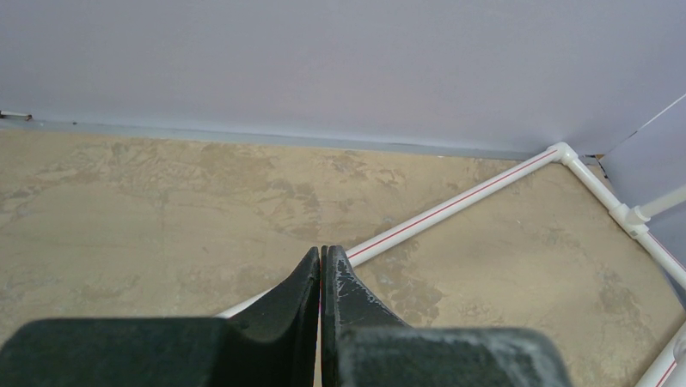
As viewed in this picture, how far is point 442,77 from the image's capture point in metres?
0.576

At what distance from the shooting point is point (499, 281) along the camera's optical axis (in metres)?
0.588

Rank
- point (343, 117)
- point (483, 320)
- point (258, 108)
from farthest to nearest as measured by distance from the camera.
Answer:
point (343, 117)
point (258, 108)
point (483, 320)

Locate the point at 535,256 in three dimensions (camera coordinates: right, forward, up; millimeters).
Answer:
(333, 633, -109)

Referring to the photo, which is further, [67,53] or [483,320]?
[483,320]

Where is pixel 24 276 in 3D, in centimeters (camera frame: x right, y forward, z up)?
(-36.7, 42.5, -9.6)

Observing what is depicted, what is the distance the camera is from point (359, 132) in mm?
669

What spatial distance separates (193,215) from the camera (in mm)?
517

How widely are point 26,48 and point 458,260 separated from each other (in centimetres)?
65.6

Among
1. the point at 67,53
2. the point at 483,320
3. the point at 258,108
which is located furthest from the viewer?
the point at 258,108

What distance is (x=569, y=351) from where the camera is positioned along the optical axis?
552 millimetres

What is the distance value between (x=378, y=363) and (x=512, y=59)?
0.629 metres

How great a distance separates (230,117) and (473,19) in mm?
388

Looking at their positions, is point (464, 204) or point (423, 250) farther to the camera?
point (464, 204)

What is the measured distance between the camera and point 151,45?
469mm

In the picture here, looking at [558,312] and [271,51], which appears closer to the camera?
[271,51]

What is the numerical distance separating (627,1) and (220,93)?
586 mm

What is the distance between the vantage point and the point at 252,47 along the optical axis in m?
0.489

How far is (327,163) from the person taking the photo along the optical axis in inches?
24.68

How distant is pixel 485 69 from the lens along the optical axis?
570 millimetres

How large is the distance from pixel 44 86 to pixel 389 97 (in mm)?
496

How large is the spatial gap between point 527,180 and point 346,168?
0.375 meters

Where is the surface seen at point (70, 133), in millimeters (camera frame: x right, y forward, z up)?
(-397, 538, 88)
